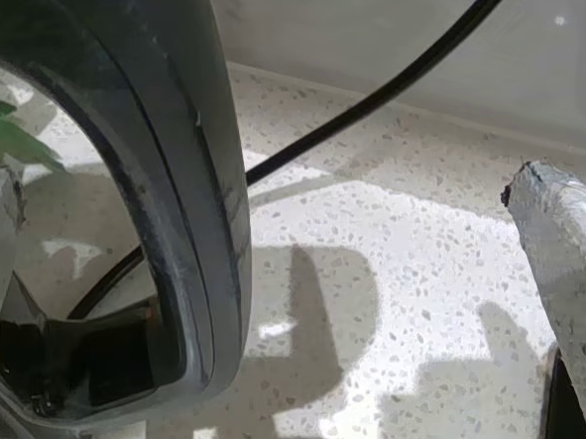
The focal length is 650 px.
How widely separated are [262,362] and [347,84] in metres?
0.128

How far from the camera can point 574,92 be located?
26.1 cm

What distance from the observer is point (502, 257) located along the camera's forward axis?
1.085ft

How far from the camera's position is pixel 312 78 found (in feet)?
0.924

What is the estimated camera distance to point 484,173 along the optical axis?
32.4 cm

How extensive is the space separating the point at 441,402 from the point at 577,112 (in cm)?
13.2

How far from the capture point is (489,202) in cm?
33.5

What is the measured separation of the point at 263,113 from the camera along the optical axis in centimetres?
30.5

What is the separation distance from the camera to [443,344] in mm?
305

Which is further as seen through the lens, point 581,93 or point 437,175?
point 437,175

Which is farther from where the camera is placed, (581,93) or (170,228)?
(581,93)

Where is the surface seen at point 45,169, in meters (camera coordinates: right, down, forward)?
(-0.134, -0.027, 0.335)

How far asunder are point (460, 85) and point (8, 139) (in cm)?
22.7

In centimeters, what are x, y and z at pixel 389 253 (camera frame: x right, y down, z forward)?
(4.6, 1.7, 32.8)

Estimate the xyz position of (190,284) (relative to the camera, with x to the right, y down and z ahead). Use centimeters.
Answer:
(-1.9, 1.2, 11.7)

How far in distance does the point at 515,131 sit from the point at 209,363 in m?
0.192

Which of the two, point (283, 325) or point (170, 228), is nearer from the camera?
point (170, 228)

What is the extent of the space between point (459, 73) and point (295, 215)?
106mm

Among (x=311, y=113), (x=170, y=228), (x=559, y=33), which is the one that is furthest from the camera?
(x=311, y=113)

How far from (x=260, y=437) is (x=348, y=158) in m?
0.144

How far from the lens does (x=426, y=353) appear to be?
0.302 meters

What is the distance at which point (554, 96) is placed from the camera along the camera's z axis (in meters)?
0.264

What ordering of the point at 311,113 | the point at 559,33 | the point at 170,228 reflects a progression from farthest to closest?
the point at 311,113, the point at 559,33, the point at 170,228
